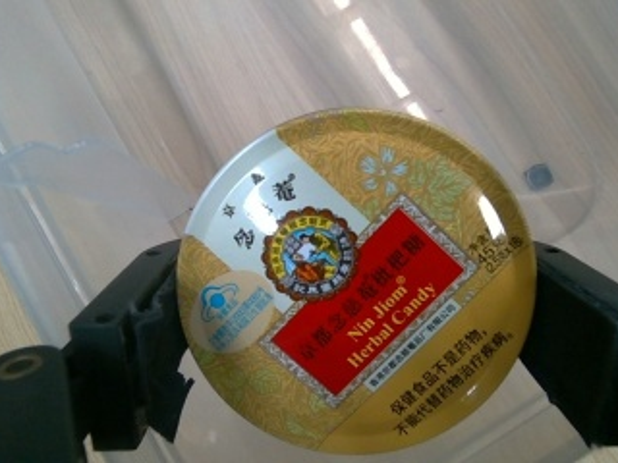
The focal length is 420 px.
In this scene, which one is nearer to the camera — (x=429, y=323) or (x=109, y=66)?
(x=429, y=323)

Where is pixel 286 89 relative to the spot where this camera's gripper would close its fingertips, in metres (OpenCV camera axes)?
(-0.019, -0.069, 0.071)

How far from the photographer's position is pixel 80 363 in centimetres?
6.4

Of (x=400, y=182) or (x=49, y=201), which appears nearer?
(x=400, y=182)

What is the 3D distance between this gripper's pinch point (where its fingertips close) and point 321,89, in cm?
9.9

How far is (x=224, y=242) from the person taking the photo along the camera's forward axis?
0.075 metres

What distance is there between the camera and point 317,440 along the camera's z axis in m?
0.077

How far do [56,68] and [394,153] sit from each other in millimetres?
177

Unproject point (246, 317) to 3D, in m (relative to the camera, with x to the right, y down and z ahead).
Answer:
(-0.011, 0.016, 0.076)

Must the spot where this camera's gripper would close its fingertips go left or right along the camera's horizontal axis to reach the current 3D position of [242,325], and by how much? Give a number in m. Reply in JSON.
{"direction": "left", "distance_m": 0.021}

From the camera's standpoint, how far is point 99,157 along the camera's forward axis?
17.9 centimetres

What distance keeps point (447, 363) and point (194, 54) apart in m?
0.167

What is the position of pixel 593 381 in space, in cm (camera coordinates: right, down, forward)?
(4.5, 2.4, 6.6)

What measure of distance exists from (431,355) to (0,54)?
0.703ft

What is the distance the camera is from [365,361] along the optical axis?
2.96 inches

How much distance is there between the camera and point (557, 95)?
18.7 centimetres

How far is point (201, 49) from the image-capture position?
18.4 centimetres

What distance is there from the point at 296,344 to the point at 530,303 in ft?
0.139

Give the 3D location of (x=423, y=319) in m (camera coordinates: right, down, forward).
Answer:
(0.020, 0.016, 0.074)

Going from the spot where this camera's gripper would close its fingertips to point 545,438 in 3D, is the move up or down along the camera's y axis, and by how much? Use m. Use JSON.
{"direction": "down", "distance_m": 0.081}

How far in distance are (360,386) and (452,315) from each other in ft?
0.069

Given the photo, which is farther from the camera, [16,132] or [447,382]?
[16,132]

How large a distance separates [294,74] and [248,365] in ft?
0.469

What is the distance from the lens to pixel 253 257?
7.4 centimetres

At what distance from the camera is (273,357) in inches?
2.99
